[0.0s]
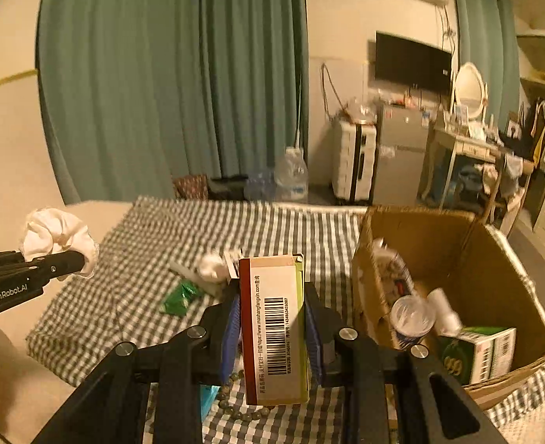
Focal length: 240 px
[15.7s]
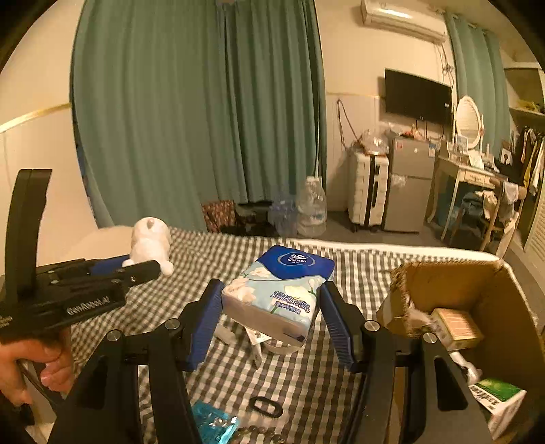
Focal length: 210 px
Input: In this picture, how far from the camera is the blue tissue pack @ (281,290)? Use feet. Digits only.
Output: 0.4
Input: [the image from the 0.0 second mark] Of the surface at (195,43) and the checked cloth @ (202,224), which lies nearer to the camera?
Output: checked cloth @ (202,224)
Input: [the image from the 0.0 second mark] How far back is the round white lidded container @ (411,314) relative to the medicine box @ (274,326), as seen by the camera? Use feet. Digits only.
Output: 0.5
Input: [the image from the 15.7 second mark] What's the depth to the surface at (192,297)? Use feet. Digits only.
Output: 1.3
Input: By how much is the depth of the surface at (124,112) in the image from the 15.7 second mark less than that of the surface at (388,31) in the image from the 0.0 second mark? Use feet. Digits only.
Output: 2.0
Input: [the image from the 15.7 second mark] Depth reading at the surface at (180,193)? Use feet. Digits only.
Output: 4.2
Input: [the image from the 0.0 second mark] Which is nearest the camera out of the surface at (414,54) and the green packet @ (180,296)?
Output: green packet @ (180,296)
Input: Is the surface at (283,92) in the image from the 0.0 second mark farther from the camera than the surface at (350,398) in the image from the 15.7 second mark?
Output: yes
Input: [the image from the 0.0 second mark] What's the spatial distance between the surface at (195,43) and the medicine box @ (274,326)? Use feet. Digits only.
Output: 7.4
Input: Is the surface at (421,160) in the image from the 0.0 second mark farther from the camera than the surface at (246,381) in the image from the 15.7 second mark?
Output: yes
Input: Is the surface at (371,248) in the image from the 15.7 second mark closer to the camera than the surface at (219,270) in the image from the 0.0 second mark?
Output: no
